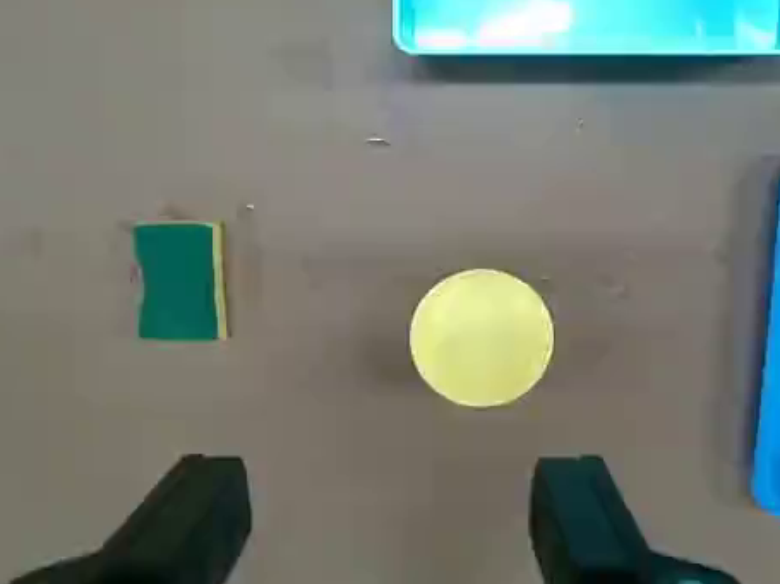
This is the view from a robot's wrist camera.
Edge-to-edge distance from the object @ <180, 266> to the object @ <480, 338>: 167 mm
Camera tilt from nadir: 15°
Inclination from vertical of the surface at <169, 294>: 90°
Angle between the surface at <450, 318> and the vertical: 89°
